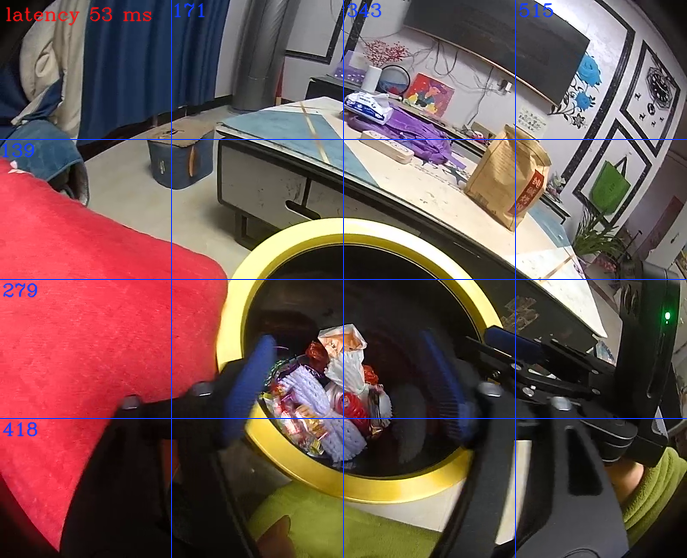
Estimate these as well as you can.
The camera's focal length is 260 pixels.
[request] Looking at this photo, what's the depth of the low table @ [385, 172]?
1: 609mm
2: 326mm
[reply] 1
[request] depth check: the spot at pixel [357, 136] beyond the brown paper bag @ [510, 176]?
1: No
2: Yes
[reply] 2
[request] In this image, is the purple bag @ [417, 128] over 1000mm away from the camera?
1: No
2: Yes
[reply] 1
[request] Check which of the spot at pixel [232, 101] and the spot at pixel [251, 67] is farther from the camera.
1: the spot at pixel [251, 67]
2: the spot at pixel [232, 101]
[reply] 2
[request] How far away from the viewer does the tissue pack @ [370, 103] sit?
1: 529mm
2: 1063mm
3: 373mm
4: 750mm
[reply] 4
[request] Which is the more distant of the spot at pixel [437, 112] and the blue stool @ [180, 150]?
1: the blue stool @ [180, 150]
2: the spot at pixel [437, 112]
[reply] 2
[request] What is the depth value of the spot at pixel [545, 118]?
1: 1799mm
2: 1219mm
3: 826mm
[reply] 2
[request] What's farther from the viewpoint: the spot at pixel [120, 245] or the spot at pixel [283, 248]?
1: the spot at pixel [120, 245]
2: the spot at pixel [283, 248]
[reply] 2
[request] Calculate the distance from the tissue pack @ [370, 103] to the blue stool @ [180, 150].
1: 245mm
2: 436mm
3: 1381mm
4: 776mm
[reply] 4
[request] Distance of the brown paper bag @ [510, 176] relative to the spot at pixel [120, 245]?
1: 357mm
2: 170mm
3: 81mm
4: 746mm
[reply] 4
